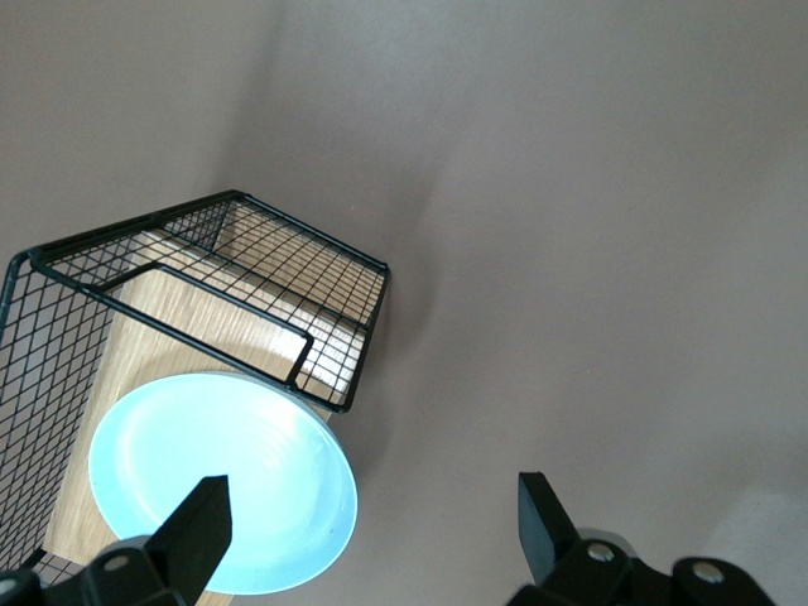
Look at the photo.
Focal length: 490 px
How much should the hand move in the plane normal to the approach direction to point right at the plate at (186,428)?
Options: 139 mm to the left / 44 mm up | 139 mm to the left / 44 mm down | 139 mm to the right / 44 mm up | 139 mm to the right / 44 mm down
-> 139 mm to the left / 44 mm down
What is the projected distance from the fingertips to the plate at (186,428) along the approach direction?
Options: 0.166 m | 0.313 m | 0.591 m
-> 0.166 m
